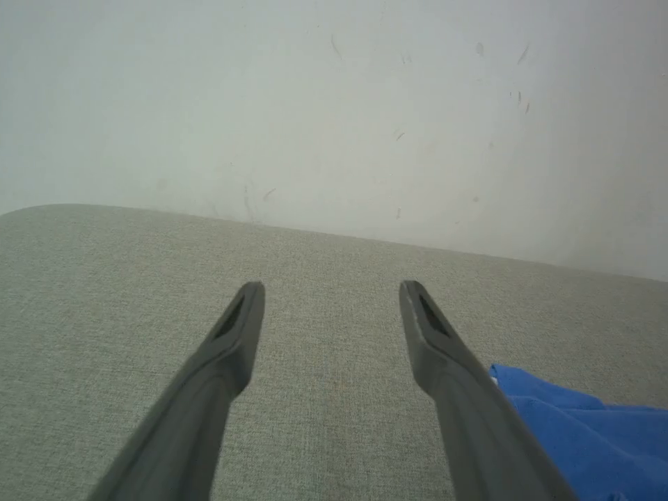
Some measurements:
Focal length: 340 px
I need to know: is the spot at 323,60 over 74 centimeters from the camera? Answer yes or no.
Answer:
no
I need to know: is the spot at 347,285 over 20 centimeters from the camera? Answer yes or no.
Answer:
yes
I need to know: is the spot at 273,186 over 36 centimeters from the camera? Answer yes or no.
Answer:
yes
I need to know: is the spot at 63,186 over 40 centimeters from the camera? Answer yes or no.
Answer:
yes
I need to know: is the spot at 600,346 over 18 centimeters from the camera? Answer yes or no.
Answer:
yes
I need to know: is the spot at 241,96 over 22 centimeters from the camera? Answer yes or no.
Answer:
yes
